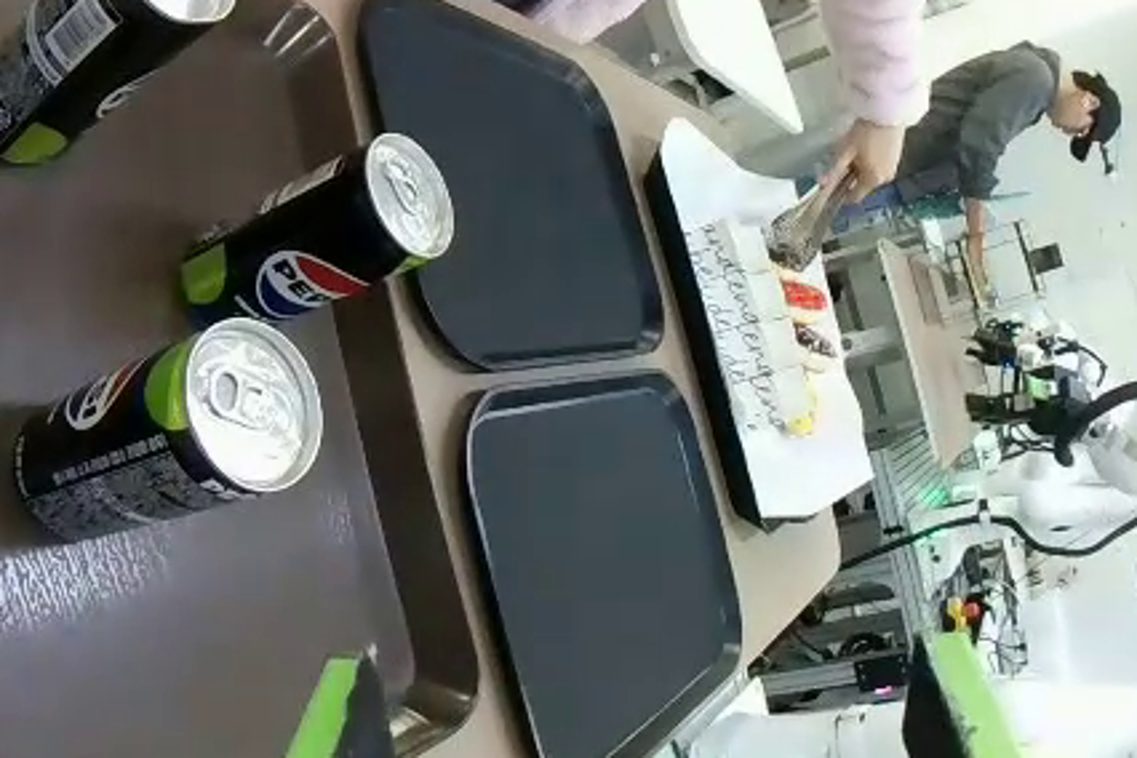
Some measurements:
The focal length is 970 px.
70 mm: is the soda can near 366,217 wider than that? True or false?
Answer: false
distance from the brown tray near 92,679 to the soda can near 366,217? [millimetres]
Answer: 200
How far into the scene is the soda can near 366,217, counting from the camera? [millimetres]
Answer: 343
